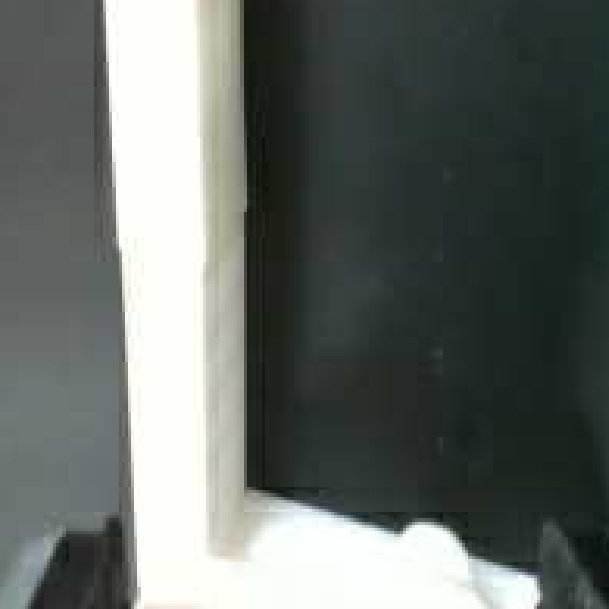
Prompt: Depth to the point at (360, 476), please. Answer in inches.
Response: 5.8 inches.

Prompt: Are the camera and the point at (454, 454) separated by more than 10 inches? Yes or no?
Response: No.

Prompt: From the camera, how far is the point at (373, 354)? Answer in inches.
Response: 5.5 inches.

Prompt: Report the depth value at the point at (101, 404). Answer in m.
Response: 0.165 meters.

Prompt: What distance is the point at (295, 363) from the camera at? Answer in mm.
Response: 145 millimeters.

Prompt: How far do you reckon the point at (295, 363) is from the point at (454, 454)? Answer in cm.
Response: 4.7 centimeters.

